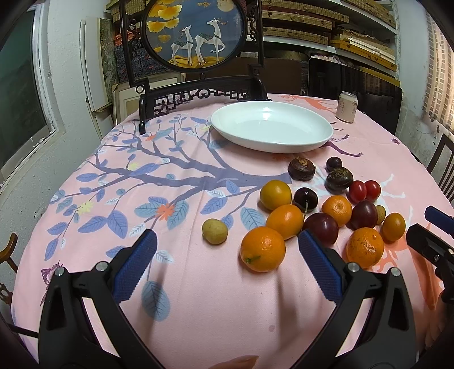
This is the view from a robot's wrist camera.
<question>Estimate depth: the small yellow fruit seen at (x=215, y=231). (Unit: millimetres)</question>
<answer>163</answer>
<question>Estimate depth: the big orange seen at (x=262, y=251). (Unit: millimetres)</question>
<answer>128</answer>
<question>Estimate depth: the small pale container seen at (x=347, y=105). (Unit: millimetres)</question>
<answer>395</answer>
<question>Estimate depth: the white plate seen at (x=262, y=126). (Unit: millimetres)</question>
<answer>367</answer>
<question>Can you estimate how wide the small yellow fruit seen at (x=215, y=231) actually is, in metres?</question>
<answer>0.027</answer>
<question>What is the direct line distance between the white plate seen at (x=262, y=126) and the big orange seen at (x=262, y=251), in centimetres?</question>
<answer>30.1</answer>
